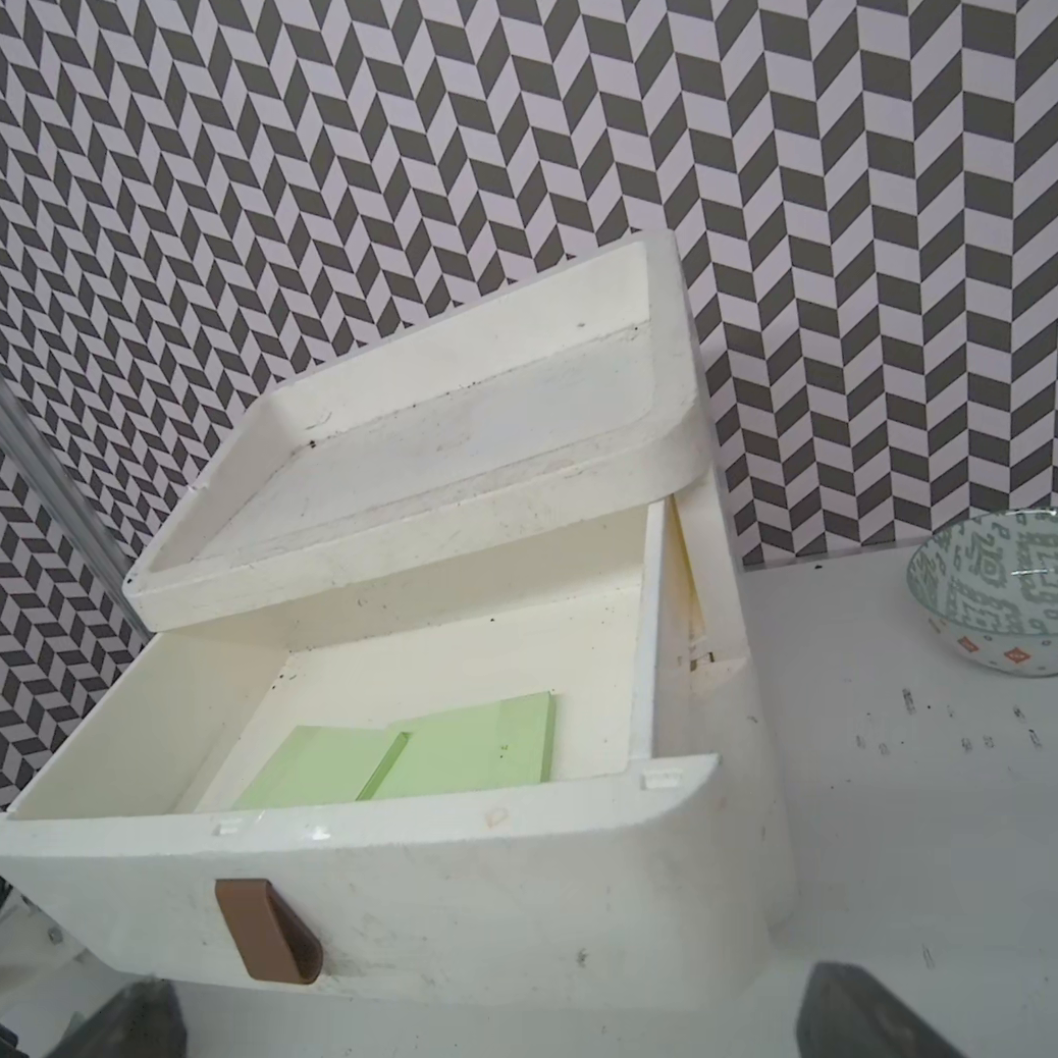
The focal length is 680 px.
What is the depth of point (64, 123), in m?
0.57
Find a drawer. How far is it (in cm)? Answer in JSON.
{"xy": [603, 887], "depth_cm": 15.7}
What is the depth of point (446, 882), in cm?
17.0
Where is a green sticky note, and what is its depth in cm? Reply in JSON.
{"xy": [481, 746], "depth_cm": 26.9}
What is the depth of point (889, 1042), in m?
0.07
